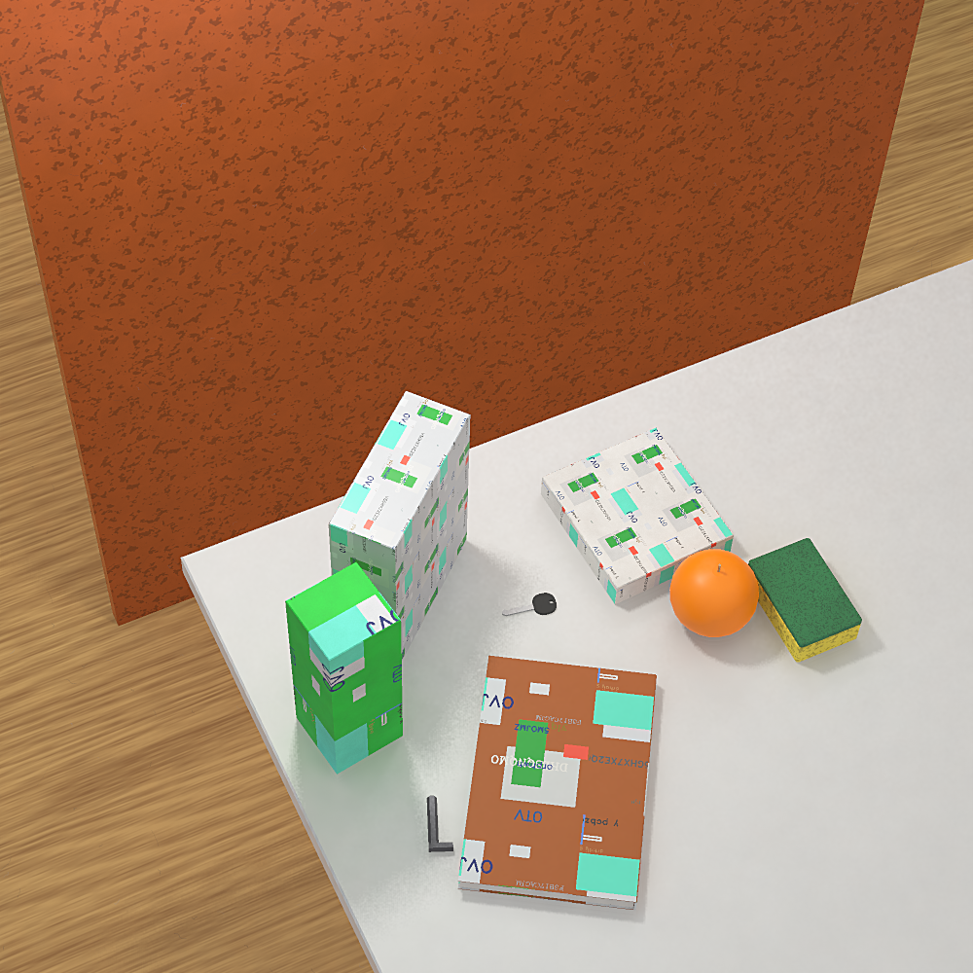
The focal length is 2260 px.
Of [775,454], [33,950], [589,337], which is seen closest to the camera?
[775,454]

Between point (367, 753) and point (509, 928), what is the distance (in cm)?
20.6

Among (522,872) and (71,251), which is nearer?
(522,872)

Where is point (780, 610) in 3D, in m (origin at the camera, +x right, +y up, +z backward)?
(0.271, -0.114, -2.076)

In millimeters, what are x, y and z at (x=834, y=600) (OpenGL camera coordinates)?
(321, -106, -2083)

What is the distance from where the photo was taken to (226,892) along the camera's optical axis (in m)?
2.618

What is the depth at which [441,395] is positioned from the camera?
2.744 meters

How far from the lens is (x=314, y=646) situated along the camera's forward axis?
1.860 meters

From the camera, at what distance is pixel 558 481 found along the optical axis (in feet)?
7.075

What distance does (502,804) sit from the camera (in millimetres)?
1975

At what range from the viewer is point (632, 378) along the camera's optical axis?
9.555 feet

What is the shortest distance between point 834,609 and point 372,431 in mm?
824

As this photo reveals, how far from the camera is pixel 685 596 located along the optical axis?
2051 millimetres

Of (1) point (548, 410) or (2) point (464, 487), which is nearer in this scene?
(2) point (464, 487)

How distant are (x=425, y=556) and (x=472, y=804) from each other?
0.734 feet

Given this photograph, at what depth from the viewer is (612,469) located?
7.105ft

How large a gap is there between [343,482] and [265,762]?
0.358m
